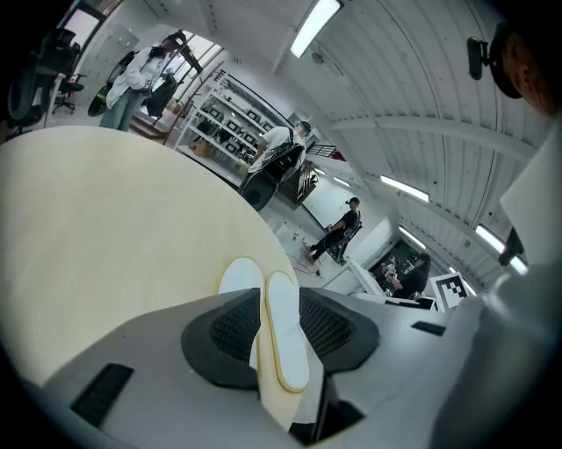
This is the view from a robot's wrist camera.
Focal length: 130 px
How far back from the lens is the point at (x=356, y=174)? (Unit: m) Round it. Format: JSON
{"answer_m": 3.9}
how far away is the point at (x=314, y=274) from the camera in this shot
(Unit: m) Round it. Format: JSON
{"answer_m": 2.4}
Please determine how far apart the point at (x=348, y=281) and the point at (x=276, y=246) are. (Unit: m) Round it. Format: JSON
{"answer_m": 1.5}
